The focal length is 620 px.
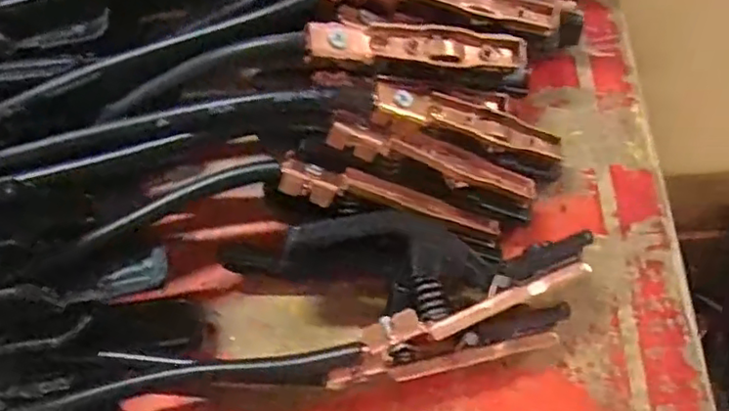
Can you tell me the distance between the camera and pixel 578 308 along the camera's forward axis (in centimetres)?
27.4

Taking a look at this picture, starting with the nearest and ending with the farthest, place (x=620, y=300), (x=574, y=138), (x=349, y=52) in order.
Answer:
(x=349, y=52) < (x=620, y=300) < (x=574, y=138)

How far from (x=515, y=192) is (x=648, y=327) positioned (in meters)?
0.082

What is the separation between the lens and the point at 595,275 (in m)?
0.280

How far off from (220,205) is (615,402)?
7.63 inches

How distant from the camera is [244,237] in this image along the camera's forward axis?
0.970 feet

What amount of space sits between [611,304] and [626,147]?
0.266ft

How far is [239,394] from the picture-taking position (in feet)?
0.883

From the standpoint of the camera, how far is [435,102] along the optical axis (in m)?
0.268

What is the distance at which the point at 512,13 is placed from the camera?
28.9cm

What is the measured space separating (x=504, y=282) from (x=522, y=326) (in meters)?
0.026

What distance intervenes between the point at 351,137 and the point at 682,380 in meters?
0.173

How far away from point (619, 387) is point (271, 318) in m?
0.152

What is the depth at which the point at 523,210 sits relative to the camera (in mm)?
280

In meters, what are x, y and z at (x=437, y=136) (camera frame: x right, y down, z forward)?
(0.032, -0.030, 0.275)

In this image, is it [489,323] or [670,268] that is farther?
[670,268]

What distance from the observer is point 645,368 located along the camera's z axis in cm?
26.5

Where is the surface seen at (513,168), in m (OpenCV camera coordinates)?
(0.067, -0.016, 0.280)

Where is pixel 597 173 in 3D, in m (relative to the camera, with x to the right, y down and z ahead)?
(0.112, -0.015, 0.300)

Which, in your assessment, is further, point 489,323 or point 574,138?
point 574,138

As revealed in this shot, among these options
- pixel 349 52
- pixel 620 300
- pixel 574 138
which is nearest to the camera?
pixel 349 52

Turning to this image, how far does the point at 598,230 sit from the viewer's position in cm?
28.9
